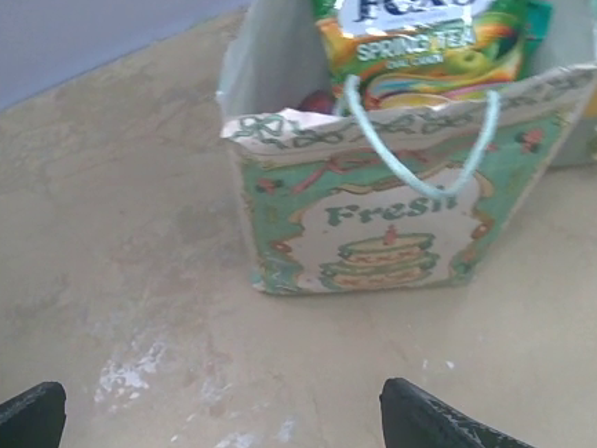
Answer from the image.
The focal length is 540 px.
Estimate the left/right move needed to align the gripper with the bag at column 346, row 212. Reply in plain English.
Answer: 7.0 centimeters to the right to line up with the bag.
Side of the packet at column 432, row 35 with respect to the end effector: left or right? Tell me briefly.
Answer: I'd say right.
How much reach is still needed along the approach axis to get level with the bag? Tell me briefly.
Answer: Still 18.9 centimeters.
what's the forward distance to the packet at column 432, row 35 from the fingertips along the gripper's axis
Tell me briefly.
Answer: Close to 26.7 centimeters.
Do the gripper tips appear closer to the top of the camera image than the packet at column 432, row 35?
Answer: No.
